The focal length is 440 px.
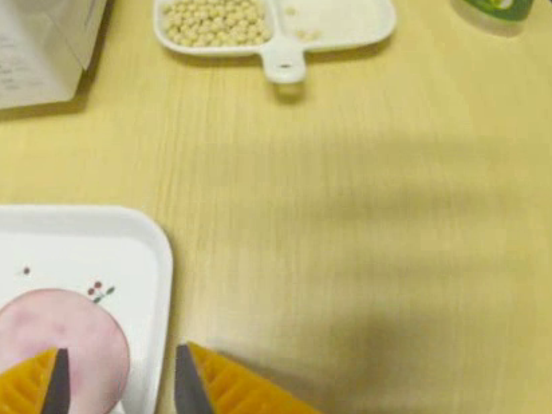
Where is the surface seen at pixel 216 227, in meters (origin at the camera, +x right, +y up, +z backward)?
(-0.027, -0.010, -0.195)

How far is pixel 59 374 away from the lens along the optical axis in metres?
0.115

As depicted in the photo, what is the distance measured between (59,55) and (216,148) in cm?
10.2

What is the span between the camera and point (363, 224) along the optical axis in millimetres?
194

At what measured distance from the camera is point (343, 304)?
0.586 ft

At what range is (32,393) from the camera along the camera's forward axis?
97 mm

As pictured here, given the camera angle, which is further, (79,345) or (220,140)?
(220,140)

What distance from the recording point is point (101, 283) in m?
0.181

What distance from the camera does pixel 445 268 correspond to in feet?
0.605

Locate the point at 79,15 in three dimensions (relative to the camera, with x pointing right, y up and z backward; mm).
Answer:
(-108, 132, -211)

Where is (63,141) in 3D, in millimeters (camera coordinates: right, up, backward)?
(-119, 43, -218)

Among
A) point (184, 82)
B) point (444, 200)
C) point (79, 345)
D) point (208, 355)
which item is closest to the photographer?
point (208, 355)

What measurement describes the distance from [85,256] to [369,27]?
0.213 meters

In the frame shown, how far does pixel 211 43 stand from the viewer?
8.80 inches

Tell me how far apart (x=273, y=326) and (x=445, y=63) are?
19.2 centimetres

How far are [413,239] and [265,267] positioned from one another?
7.0 centimetres

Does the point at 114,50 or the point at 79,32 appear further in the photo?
the point at 114,50

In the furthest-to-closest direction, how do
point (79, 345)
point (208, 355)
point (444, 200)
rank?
1. point (444, 200)
2. point (79, 345)
3. point (208, 355)

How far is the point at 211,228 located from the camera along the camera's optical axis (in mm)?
195

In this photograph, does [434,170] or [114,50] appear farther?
[114,50]

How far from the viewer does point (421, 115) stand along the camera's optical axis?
0.715ft

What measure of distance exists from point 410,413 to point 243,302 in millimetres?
96

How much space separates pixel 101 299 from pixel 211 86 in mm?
142
